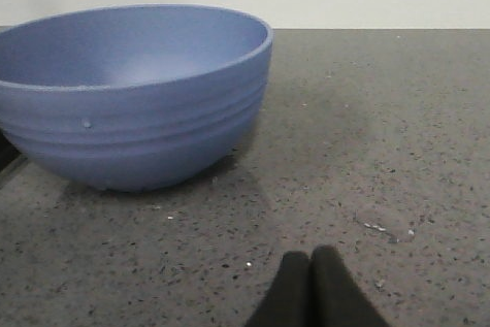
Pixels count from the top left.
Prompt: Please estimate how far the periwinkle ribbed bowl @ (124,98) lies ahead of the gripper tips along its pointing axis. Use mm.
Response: 100

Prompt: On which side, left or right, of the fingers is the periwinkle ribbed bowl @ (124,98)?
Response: left

